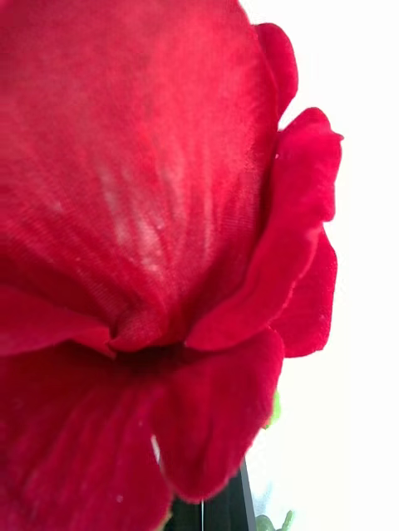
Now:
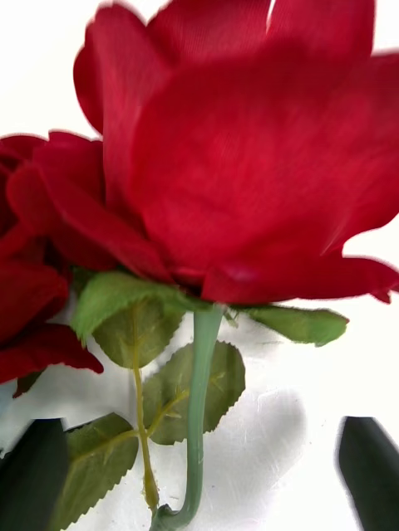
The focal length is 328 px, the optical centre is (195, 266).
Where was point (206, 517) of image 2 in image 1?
out of view
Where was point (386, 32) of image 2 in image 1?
out of view
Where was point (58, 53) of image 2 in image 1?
out of view
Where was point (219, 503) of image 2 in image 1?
out of view
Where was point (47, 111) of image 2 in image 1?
out of view
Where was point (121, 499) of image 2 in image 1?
out of view
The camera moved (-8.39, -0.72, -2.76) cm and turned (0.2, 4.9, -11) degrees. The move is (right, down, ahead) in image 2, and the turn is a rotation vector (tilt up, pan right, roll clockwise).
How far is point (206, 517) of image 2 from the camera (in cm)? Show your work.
Same point in image 1: out of view, so can't triangulate
Depth ≈ 13.3 cm
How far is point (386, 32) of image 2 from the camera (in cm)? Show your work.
Same point in image 1: out of view, so can't triangulate
Depth ≈ 11.4 cm
